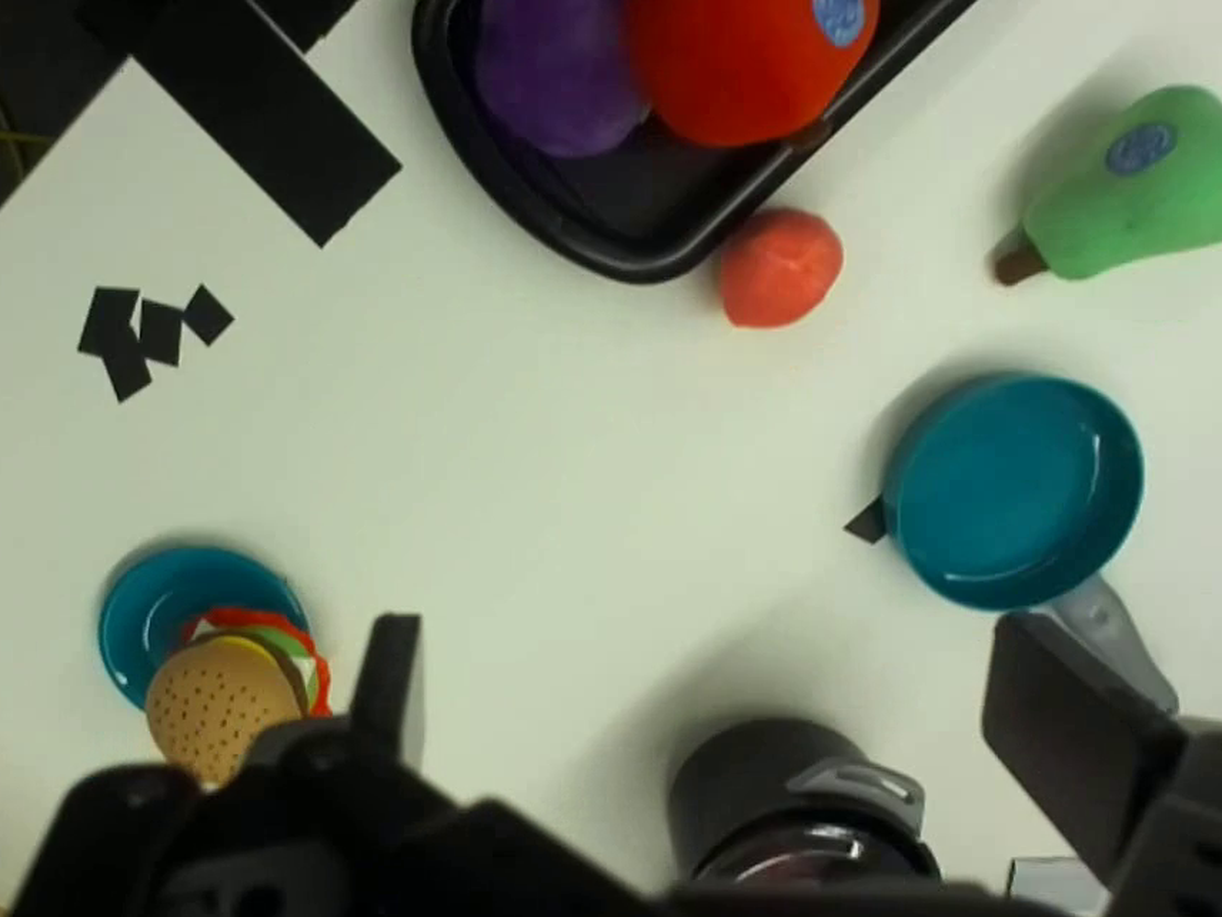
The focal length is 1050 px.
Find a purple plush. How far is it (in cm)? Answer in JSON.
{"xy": [553, 69], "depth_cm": 37.9}
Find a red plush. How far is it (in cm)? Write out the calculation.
Location: (743, 62)
Endpoints: (637, 73), (848, 73)
Size in the image = 848 − 637 = 211 px
Actual size ≈ 6.8 cm
Distance from the camera = focal length × actual size / size in the image = 1050 × 6.8 / 211 = 33.8 cm
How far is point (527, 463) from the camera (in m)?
0.49
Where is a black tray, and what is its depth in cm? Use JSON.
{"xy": [635, 209], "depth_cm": 44.2}
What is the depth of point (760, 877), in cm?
45.7
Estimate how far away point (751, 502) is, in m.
0.50
